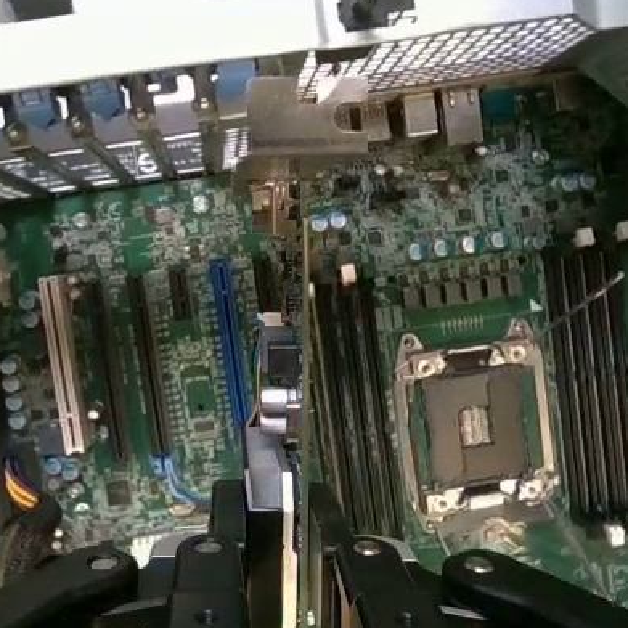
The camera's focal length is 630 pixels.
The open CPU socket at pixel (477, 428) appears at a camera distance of 12.4 inches.
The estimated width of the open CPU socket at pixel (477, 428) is 3.0 inches.
